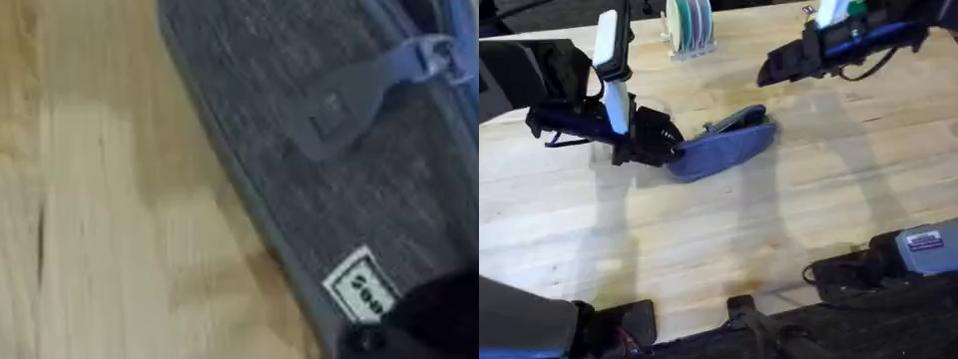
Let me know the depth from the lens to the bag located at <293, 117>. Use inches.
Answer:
8.5 inches
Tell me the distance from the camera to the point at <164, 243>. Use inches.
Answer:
11.1 inches
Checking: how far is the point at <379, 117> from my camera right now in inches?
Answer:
7.9 inches
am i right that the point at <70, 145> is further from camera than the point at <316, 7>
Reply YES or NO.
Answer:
YES
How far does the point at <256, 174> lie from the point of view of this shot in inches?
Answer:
9.0 inches
